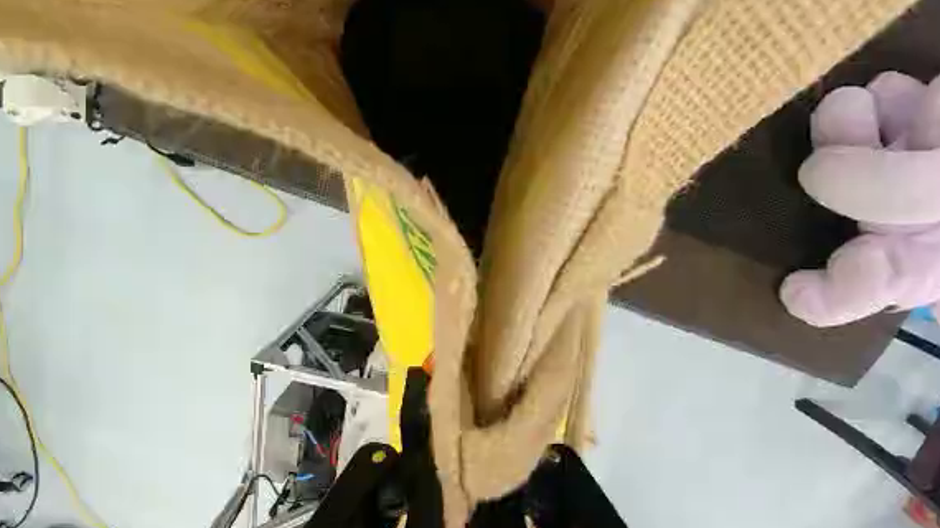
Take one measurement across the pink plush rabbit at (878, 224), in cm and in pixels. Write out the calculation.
True size ~ 26.1 cm
Endpoints: (878, 76), (878, 311)
Apparent size = 311 - 76 = 235 px
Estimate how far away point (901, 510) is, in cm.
147.2
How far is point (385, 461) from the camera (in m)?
0.125
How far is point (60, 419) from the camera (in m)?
1.398
